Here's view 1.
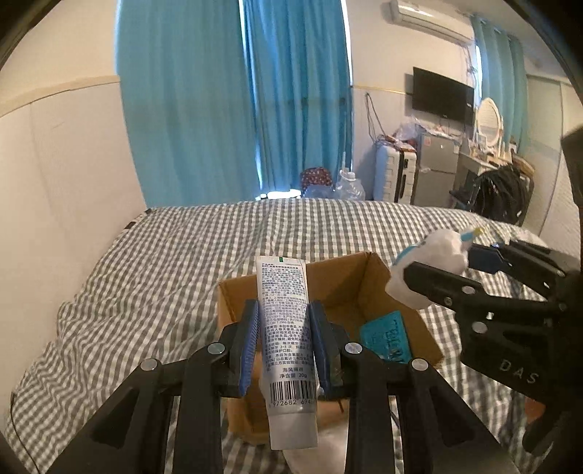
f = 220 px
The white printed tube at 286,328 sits 11 cm from the camera.
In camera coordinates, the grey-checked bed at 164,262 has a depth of 45 cm.
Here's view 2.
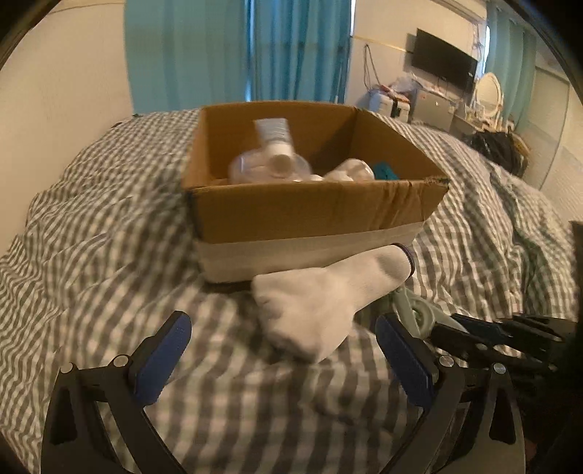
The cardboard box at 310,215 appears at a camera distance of 14 cm.
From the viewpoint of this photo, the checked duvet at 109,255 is 18 cm away.
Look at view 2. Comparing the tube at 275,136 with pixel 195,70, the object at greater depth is pixel 195,70.
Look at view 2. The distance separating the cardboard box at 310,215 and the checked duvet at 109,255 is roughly 20 cm.
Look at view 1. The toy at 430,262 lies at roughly 11 cm from the camera.
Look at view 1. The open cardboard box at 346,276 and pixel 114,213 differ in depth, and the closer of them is the open cardboard box at 346,276.
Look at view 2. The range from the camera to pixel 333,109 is 25 cm.
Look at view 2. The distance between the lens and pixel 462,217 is 26 cm.
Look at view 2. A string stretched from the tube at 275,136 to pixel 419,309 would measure 17 cm.
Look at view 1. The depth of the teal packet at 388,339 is 24 cm.
